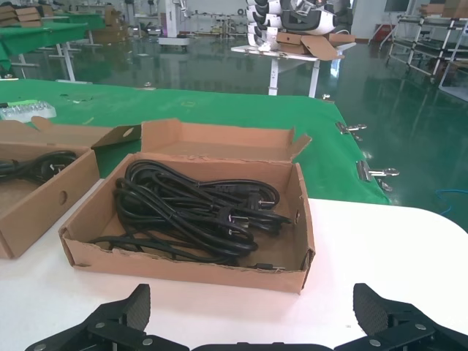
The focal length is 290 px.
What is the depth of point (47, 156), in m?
0.419
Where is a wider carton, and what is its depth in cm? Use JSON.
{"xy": [267, 145], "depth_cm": 59.1}
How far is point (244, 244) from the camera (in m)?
0.300
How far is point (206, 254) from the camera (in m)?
0.322
